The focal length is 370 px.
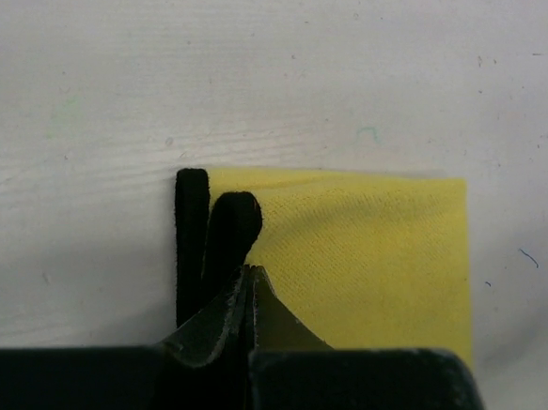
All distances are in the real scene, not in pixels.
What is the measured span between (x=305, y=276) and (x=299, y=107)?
80 mm

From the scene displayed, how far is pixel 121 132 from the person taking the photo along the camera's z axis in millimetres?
142

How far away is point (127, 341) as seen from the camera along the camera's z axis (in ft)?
0.45

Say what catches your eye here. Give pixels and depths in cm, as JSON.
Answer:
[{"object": "yellow towel", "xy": [369, 256], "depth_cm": 18.4}, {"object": "black edging", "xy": [231, 230], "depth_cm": 14.4}]

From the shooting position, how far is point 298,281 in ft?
0.54

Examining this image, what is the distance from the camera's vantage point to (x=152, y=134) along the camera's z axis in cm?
14.7

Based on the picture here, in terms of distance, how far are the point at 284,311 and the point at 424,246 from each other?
0.429ft

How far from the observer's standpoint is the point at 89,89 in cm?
13.9

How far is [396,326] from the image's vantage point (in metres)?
0.19

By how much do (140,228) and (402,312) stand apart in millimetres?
138

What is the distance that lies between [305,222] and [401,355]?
0.441 feet

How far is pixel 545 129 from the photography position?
260 millimetres

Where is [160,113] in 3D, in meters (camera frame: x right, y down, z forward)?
(-0.046, -0.037, 0.149)

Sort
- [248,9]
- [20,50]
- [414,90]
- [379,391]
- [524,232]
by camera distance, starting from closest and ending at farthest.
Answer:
[379,391], [20,50], [248,9], [414,90], [524,232]

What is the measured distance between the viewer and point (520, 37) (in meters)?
0.25

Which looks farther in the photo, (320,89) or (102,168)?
(320,89)

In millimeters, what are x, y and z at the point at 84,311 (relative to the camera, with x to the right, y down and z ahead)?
(-70, 39, 133)

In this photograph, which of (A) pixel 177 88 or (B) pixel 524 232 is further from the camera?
(B) pixel 524 232
